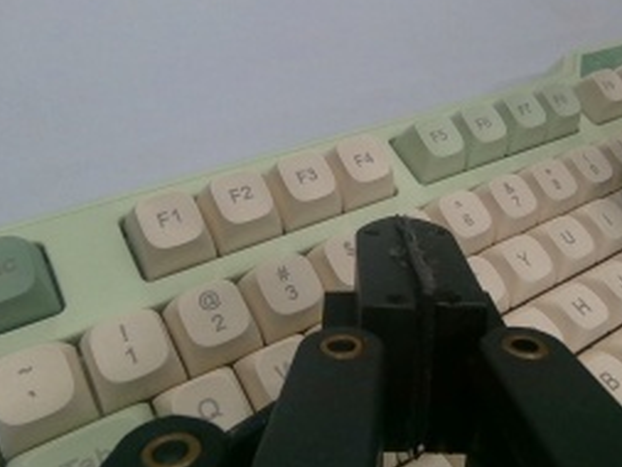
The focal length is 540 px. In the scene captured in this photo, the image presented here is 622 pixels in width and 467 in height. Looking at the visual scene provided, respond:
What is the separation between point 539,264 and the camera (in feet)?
0.482

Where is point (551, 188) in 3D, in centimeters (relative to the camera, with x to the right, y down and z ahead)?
(7.5, -1.4, 16.2)

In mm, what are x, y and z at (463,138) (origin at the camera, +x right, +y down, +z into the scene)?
(50, -31, 172)

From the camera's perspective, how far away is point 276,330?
0.409 feet

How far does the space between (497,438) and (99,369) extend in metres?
0.079

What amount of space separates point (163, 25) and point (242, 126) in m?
0.072

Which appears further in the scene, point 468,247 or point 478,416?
point 468,247

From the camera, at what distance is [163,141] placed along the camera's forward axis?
202 mm

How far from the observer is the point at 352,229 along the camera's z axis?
0.489ft

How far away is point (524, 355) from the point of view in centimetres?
6.8

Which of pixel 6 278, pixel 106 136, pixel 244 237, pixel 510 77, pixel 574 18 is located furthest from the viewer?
pixel 574 18

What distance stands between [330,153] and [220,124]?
0.074m

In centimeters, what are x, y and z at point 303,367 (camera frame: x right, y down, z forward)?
(-0.1, 1.7, 6.8)

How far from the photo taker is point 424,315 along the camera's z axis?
0.075 meters

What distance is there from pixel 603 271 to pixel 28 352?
0.148 meters

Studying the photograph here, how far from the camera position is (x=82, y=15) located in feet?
0.792

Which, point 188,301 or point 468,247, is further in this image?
point 468,247

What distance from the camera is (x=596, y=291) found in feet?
0.477

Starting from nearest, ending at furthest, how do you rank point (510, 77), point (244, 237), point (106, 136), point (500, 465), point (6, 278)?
point (500, 465) → point (6, 278) → point (244, 237) → point (106, 136) → point (510, 77)

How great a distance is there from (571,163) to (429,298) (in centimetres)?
12.1

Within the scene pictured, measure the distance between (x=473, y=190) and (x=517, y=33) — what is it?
6.98 inches

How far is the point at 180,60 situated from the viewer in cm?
23.3

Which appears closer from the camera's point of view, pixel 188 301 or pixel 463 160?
pixel 188 301
